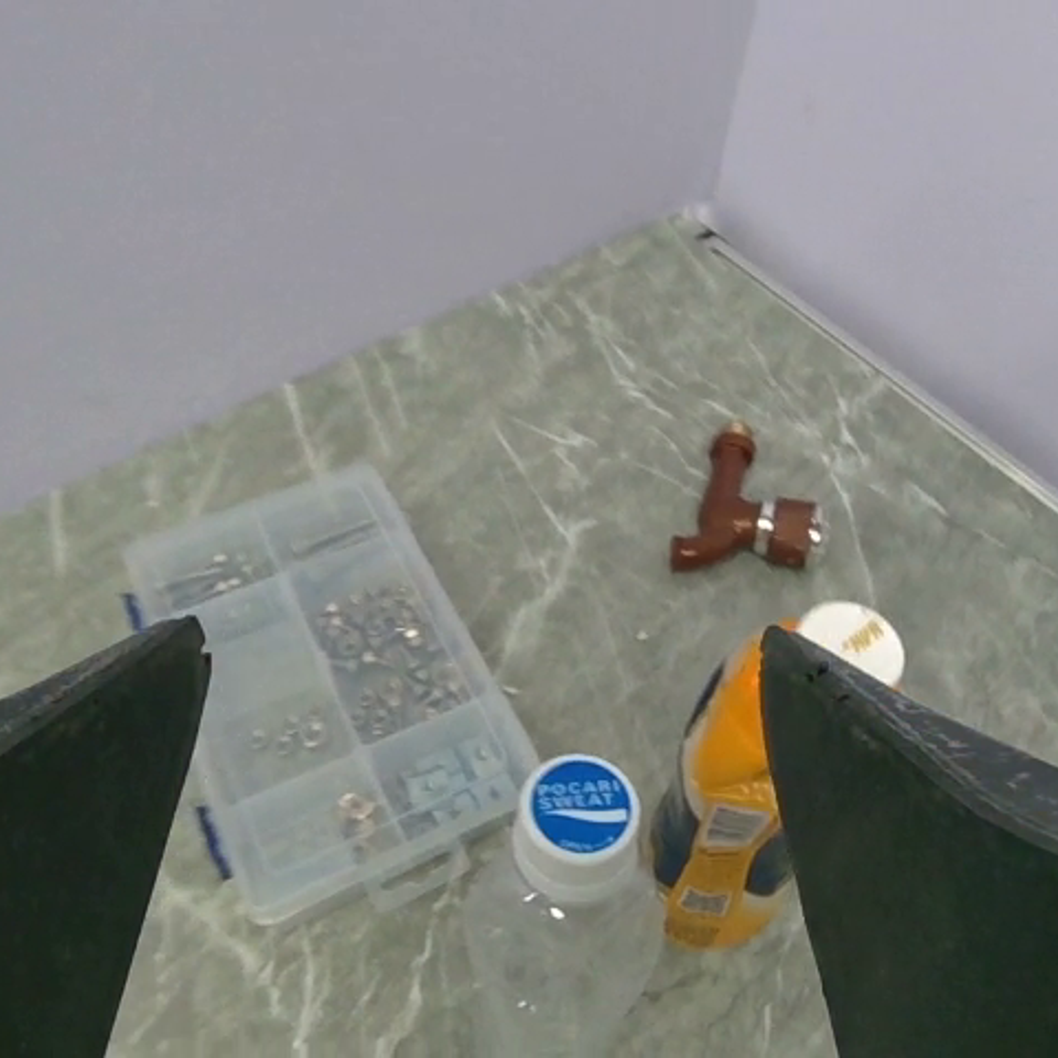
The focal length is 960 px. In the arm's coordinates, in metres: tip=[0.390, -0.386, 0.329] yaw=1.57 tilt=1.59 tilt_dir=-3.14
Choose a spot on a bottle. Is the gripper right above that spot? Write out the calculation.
Bottle: at (565, 913)
Where the gripper would land: (461, 953)
Offset right in the image: about 0.026 m
Offset up in the image: about 0.001 m
Image right, in the arm's axes = (cos(yaw), sin(yaw)) = (cos(1.57), sin(1.57)) = (0.001, 1.000)
Image up, in the arm's axes = (-sin(yaw), cos(yaw)) = (-1.000, 0.001)
Move = offset right * image right + offset up * image up = 0.026 * (0.001, 1.000) + 0.001 * (-1.000, 0.001) = (-0.001, 0.026) m
Target = tip + move = (0.390, -0.386) + (-0.001, 0.026) = (0.389, -0.360) m
Distance to move = sqrt((-0.001)^2 + 0.026^2) = 0.026 m
Lined up (within 0.02 m)? 0.026 >= 0.02, so no
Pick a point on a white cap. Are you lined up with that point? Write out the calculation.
White cap: at (578, 805)
Where the gripper would land: (461, 953)
Offset right in the image: about 0.027 m
Offset up in the image: about 0.018 m
Image right, in the arm's axes = (cos(yaw), sin(yaw)) = (cos(1.57), sin(1.57)) = (0.001, 1.000)
Image up, in the arm's axes = (-sin(yaw), cos(yaw)) = (-1.000, 0.001)
Move = offset right * image right + offset up * image up = 0.027 * (0.001, 1.000) + 0.018 * (-1.000, 0.001) = (-0.018, 0.027) m
Target = tip + move = (0.390, -0.386) + (-0.018, 0.027) = (0.372, -0.359) m
Distance to move = sqrt((-0.018)^2 + 0.027^2) = 0.032 m
Lined up (within 0.02 m)? 0.032 >= 0.02, so no
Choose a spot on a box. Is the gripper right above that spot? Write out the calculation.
Box: at (362, 743)
Where the gripper would land: (461, 953)
Offset right in the image: about -0.048 m
Offset up in the image: about 0.121 m
Image right, in the arm's axes = (cos(yaw), sin(yaw)) = (cos(1.57), sin(1.57)) = (0.001, 1.000)
Image up, in the arm's axes = (-sin(yaw), cos(yaw)) = (-1.000, 0.001)
Move = offset right * image right + offset up * image up = -0.048 * (0.001, 1.000) + 0.121 * (-1.000, 0.001) = (-0.121, -0.048) m
Target = tip + move = (0.390, -0.386) + (-0.121, -0.048) = (0.269, -0.434) m
Distance to move = sqrt((-0.121)^2 + (-0.048)^2) = 0.130 m
Lined up (within 0.02 m)? 0.130 >= 0.02, so no
